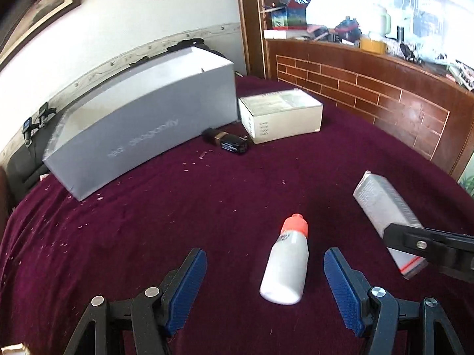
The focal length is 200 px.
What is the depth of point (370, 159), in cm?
22.6
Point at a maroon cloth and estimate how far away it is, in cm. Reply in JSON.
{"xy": [163, 227], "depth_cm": 17.9}
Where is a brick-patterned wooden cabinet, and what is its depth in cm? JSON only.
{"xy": [377, 92], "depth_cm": 61.8}
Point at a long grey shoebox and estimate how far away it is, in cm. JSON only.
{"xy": [140, 121], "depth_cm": 20.3}
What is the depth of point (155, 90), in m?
0.19
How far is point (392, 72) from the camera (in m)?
0.52
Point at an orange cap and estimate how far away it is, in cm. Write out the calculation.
Location: (295, 225)
Endpoints: (284, 222), (307, 226)
Span in the image = √((307 − 284)² + (226 − 222)²) = 23 px
Physical span ≈ 1.8 cm
Distance = focal length × physical span ÷ span in the image = 200 × 1.8 ÷ 23 = 15.7 cm
